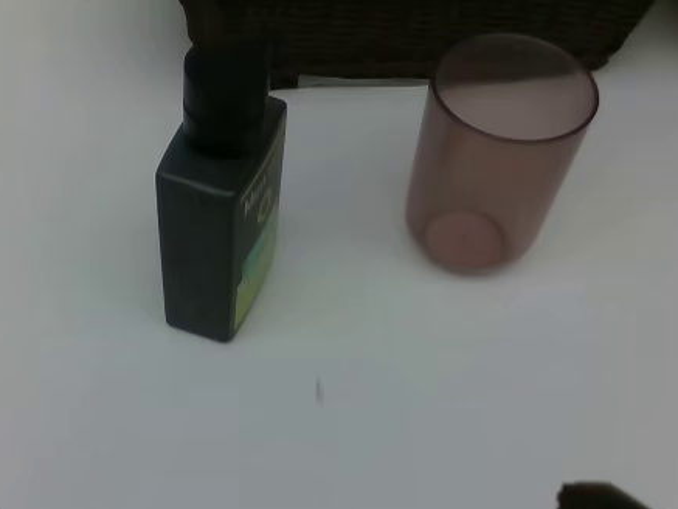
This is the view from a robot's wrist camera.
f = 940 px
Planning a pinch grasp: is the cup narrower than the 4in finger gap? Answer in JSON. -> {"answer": true}
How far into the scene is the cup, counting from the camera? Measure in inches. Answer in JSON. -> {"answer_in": 15.0}
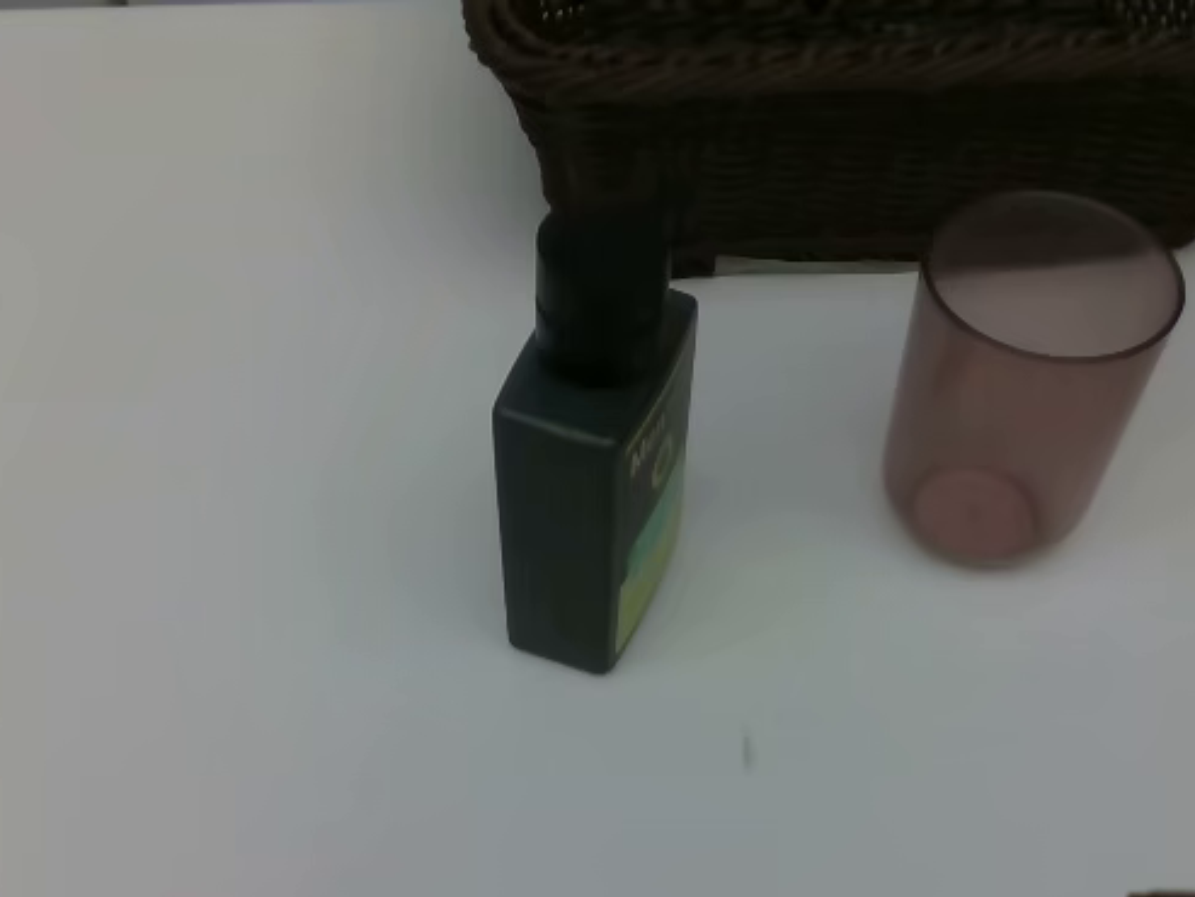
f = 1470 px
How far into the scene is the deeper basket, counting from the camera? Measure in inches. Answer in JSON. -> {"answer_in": 18.4}
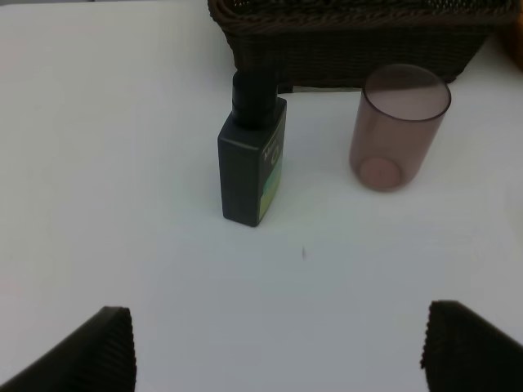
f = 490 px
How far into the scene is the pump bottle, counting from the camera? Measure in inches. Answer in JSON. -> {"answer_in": 13.7}
